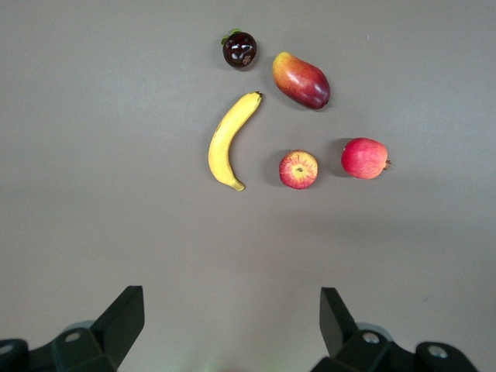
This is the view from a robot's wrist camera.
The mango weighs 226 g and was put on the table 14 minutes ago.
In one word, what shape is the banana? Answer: Curved
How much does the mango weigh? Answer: 226 g
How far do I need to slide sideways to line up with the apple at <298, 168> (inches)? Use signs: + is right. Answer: +3.8
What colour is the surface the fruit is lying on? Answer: Grey
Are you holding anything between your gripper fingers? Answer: No, there is nothing between my gripper fingers.
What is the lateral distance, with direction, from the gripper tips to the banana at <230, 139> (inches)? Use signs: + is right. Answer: -1.1
